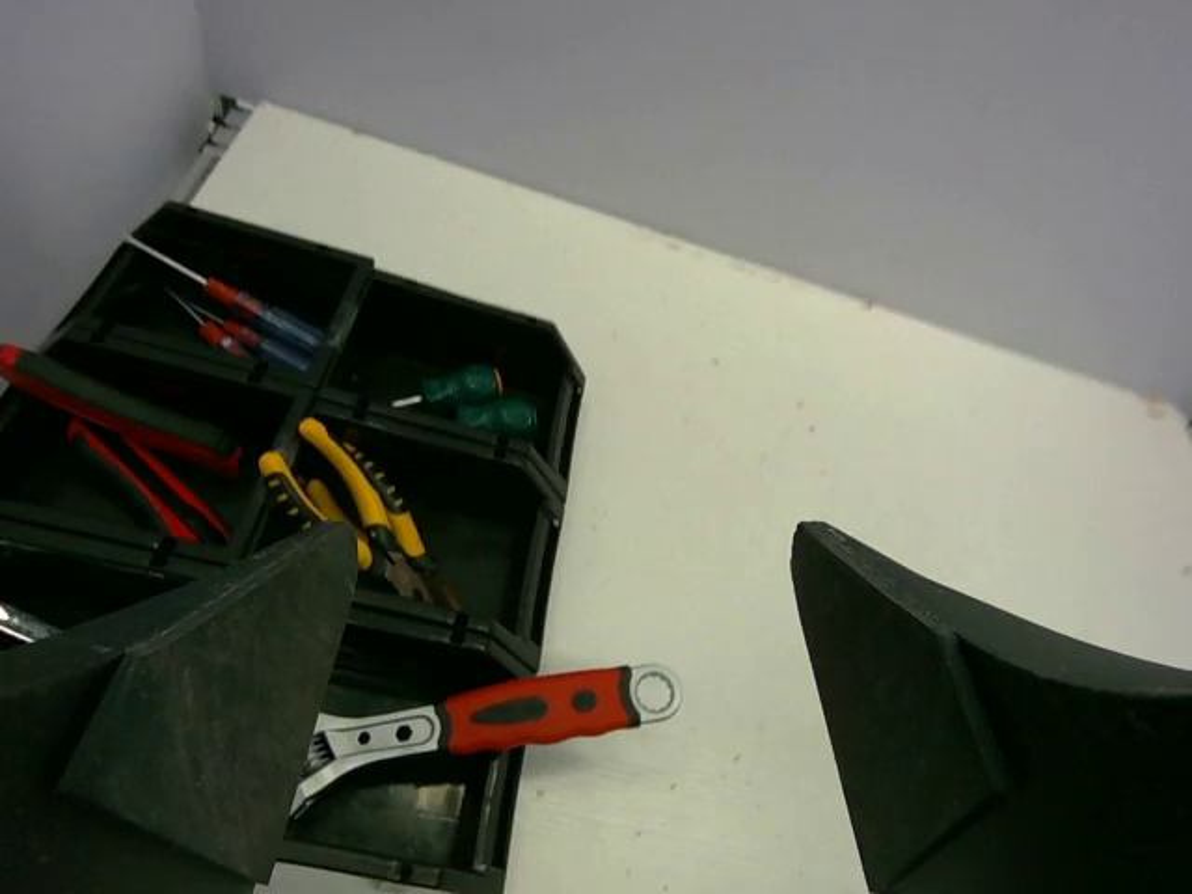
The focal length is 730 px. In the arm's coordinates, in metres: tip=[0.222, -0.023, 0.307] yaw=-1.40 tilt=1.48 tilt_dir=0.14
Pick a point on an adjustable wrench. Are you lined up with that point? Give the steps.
Adjustable wrench: at (531, 708)
Going straight down, the gripper lands at: (428, 790)
Gap right in the image ~ 0.044 m
Gap up in the image ~ 0.033 m
Image right, in the arm's axes = (cos(yaw), sin(yaw)) = (cos(-1.40), sin(-1.40)) = (0.170, -0.985)
Image up, in the arm's axes = (-sin(yaw), cos(yaw)) = (0.985, 0.170)
Move = gap right * image right + gap up * image up = 0.044 * (0.170, -0.985) + 0.033 * (0.985, 0.170) = (0.040, -0.038) m
Target = tip + move = (0.222, -0.023) + (0.040, -0.038) = (0.262, -0.061) m
Distance to move = sqrt(0.040**2 + (-0.038)**2) = 0.055 m
Lined up (within 0.02 m)? 0.055 >= 0.02, so no
